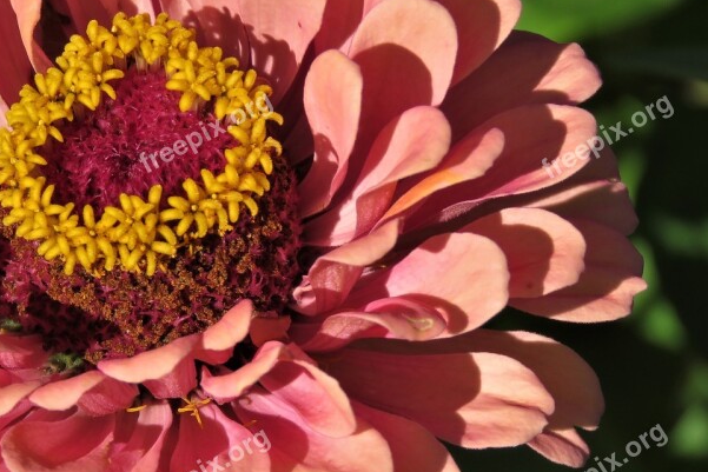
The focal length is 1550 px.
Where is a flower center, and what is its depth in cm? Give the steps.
Location: (139, 193)
Edges: (94, 360), (184, 28)
Size in the image = sqrt((184 - 94)^2 + (360 - 28)^2) = 344 px
Physical size ≈ 2.8 cm
Depth = focal length * physical size / size in the image = 1550 * 2.8 / 344 = 12.6 cm
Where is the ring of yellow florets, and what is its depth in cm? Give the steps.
Location: (132, 213)
Edges: (2, 220), (262, 84)
Size in the image = sqrt((262 - 2)^2 + (220 - 84)^2) = 293 px
Physical size ≈ 2.4 cm
Depth = focal length * physical size / size in the image = 1550 * 2.4 / 293 = 12.7 cm
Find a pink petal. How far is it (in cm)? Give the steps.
Location: (449, 392)
Edges: (331, 364), (548, 416)
Size in the image = sqrt((548 - 331)^2 + (416 - 364)^2) = 223 px
Physical size ≈ 1.7 cm
Depth = focal length * physical size / size in the image = 1550 * 1.7 / 223 = 11.8 cm
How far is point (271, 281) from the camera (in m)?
0.125
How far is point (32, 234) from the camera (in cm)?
12.2
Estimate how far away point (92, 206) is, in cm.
12.3
